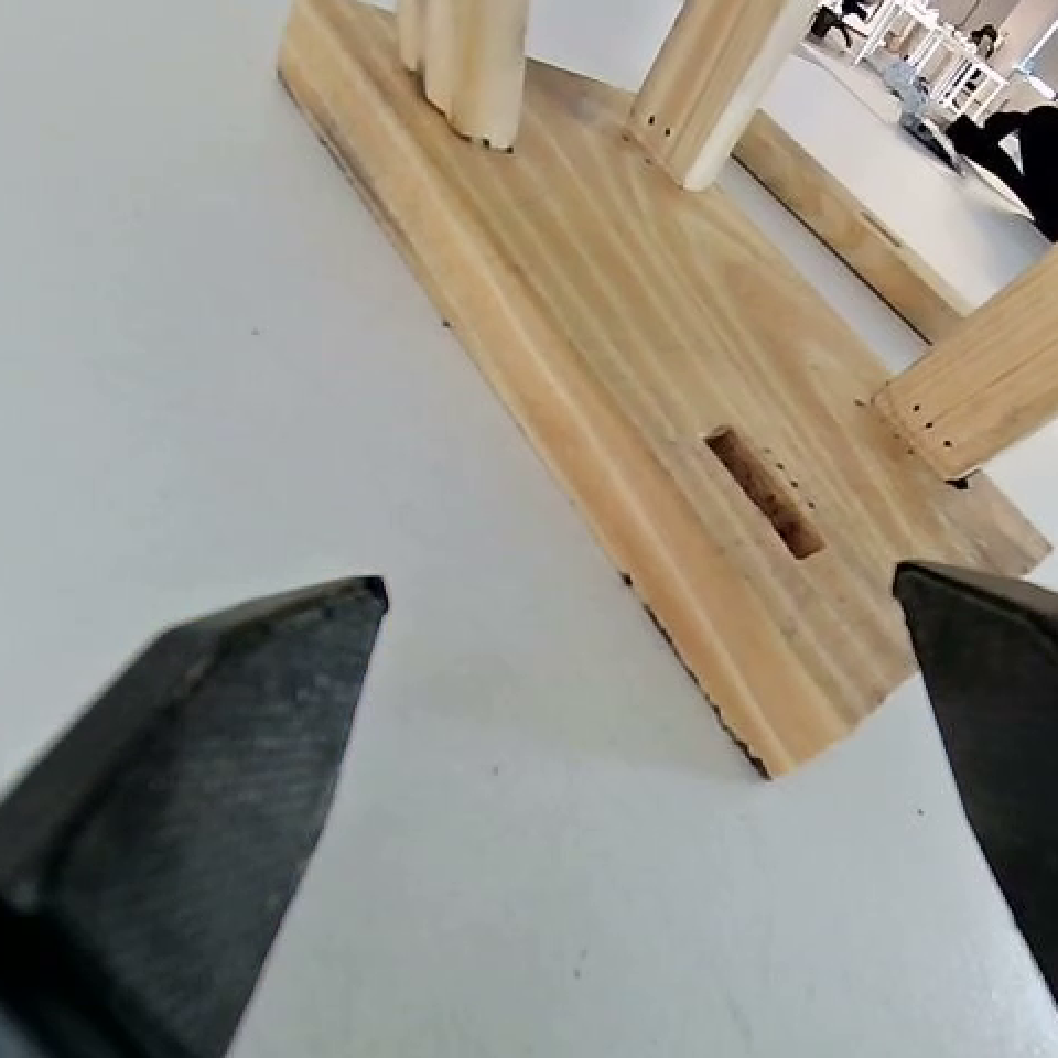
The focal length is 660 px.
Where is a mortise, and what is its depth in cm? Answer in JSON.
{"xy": [748, 468], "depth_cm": 17.2}
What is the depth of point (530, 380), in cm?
16.2
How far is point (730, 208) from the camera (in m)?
0.28
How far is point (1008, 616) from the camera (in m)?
0.07
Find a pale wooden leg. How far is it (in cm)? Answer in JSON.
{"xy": [724, 54], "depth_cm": 24.2}
